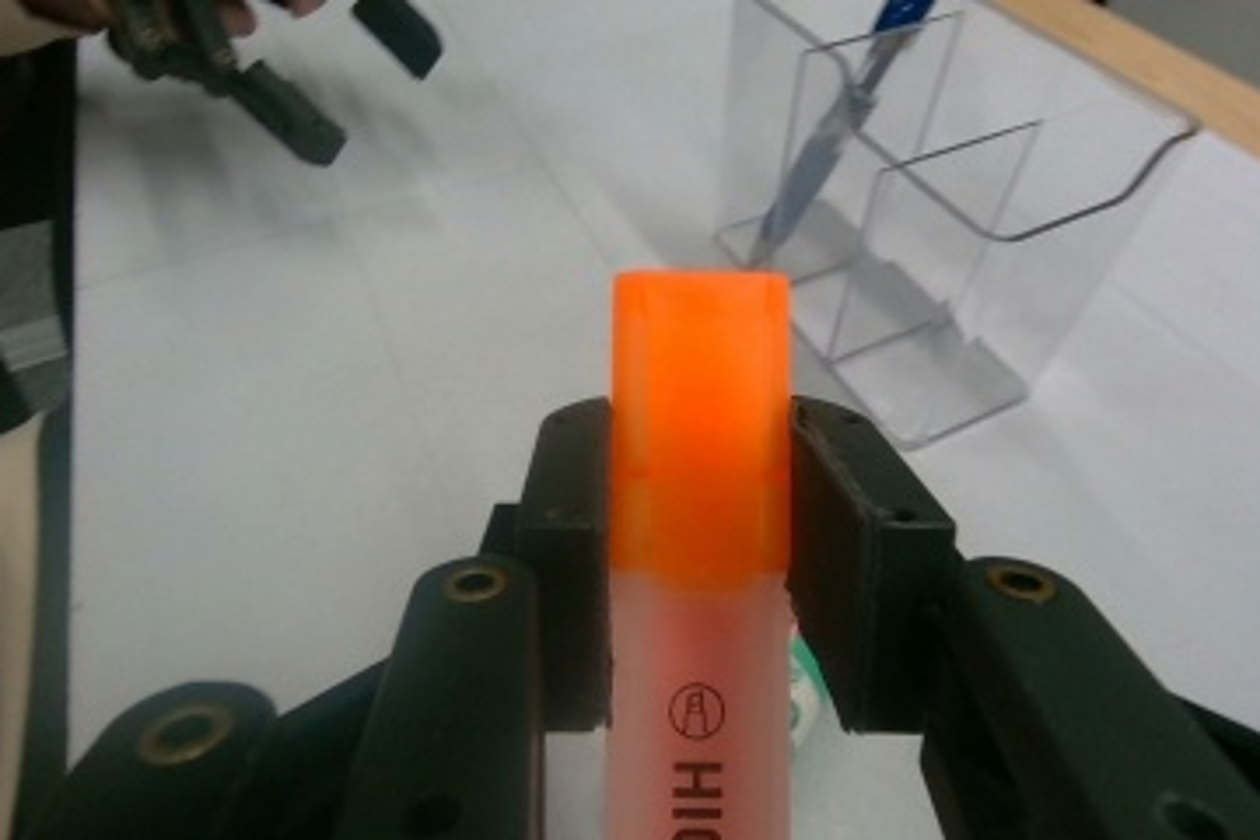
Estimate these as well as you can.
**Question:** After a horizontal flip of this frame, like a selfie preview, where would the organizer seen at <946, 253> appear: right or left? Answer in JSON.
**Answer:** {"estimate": "left"}

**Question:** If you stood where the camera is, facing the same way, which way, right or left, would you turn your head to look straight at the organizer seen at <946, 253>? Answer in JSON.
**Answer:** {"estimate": "right"}

